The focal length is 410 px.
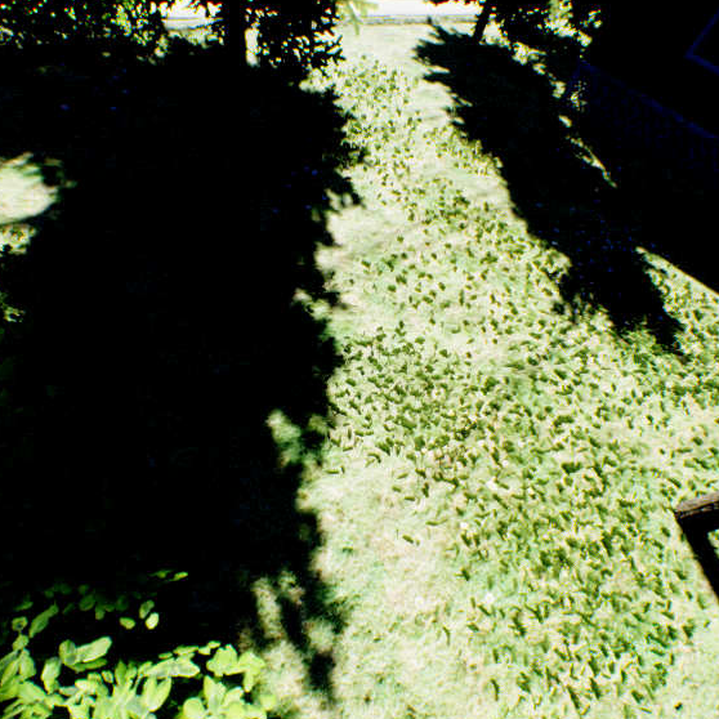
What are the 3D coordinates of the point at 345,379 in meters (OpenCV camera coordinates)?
(-0.14, 0.22, 4.40)

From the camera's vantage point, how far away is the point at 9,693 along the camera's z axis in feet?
3.40

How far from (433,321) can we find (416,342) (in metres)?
0.42

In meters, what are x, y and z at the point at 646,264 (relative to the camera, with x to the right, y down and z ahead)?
(5.15, -1.70, 7.37)

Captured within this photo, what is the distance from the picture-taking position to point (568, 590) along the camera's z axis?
11.9ft

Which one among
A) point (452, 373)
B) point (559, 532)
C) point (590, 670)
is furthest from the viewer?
point (452, 373)

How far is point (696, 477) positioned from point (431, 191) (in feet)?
18.2

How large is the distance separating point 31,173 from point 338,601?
595 centimetres

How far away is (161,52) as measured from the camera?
302 inches

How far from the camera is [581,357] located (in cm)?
539

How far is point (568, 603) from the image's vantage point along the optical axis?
11.7 ft

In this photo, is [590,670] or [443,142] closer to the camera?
[590,670]

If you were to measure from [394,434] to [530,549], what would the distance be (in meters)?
1.62

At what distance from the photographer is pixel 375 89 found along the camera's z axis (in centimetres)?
884

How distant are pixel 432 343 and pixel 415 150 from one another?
15.4ft

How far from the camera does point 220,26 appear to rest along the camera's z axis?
7305mm

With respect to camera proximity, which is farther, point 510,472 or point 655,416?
point 655,416

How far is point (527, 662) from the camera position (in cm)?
317

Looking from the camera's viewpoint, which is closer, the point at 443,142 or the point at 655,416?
the point at 655,416

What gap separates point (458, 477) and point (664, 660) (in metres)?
2.24

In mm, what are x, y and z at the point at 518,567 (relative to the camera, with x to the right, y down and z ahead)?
(1426, 1862, 3647)

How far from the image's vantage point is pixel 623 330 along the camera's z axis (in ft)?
19.6

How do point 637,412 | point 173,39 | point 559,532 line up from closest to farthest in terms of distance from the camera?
point 559,532 → point 637,412 → point 173,39
